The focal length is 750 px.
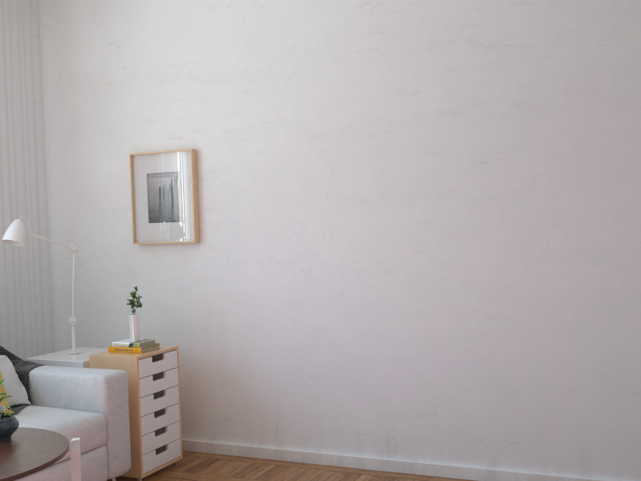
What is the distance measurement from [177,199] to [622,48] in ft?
8.01

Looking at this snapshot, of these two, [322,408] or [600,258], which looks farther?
[322,408]

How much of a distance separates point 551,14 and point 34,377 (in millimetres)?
2996

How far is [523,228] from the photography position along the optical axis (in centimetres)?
353

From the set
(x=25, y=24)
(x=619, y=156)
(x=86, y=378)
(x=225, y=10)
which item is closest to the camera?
(x=619, y=156)

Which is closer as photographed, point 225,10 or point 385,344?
point 385,344

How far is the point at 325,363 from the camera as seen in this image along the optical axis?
3.98 m

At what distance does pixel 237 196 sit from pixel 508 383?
176 centimetres

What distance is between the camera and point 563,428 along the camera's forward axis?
11.4 feet

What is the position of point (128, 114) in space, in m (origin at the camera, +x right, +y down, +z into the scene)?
(-1.12, -0.74, 4.48)

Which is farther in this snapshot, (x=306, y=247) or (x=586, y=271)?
(x=306, y=247)

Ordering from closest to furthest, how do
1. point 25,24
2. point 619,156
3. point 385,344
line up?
1. point 619,156
2. point 385,344
3. point 25,24

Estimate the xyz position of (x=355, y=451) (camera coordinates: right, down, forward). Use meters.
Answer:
(0.18, 1.11, 3.93)

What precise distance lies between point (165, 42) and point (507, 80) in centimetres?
198

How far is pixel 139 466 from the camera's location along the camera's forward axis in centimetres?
379

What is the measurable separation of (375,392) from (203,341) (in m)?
1.07

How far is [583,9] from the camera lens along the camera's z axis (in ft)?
11.1

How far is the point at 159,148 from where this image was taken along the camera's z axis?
440 centimetres

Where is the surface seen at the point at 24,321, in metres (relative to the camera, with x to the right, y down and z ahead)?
(-1.74, 0.48, 4.49)

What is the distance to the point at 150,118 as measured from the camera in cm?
442

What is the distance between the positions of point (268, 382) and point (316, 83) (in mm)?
1631

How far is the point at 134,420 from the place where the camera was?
3796mm

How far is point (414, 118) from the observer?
12.3 feet
